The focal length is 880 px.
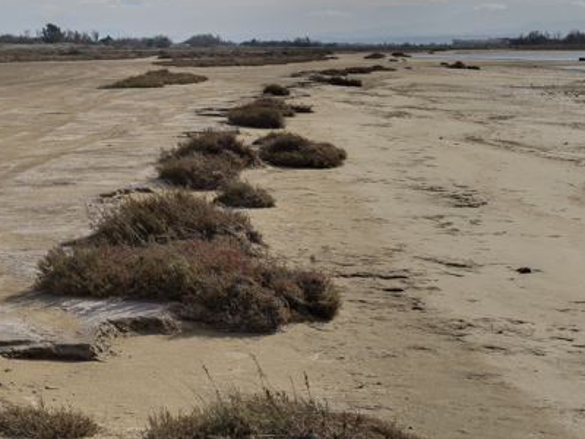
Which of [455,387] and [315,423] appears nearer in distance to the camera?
[315,423]

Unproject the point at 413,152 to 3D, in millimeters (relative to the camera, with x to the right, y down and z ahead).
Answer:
(2297, -1274, 16895)

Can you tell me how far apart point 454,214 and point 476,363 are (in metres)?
5.30

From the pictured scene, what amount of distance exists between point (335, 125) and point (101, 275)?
1511 cm

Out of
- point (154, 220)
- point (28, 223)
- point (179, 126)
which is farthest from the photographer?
point (179, 126)

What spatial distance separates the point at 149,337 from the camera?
6264 mm

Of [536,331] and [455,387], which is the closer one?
[455,387]

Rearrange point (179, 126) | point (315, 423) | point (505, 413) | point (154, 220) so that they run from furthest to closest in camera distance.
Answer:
1. point (179, 126)
2. point (154, 220)
3. point (505, 413)
4. point (315, 423)

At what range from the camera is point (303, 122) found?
21.9 metres

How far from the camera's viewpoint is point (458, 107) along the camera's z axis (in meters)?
29.0

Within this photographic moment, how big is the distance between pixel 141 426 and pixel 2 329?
172 centimetres

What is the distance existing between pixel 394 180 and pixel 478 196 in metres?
1.63

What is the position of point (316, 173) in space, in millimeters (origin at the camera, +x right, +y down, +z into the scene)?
(379, -736, 14043)

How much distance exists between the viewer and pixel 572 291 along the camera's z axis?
307 inches

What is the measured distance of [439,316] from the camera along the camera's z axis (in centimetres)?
695

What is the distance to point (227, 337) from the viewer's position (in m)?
6.32

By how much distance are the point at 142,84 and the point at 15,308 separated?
1099 inches

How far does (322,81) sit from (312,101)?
408 inches

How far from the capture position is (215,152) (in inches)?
546

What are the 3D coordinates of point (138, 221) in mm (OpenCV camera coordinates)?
(-1436, 20, 8140)

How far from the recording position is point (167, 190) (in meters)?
8.82

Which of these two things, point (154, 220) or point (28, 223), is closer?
point (154, 220)

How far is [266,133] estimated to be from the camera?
17869 mm
